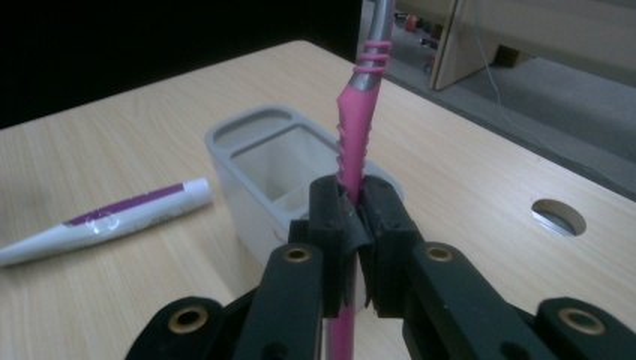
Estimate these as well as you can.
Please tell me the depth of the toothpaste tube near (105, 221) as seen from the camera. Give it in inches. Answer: About 11.8 inches
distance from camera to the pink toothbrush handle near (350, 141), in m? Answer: About 0.092 meters
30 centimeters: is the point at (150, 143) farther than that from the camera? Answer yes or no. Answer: Yes
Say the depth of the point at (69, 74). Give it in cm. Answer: About 56.6 centimeters
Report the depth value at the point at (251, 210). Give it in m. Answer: About 0.222 meters
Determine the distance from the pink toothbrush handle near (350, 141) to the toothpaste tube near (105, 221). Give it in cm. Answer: About 29.5 centimeters
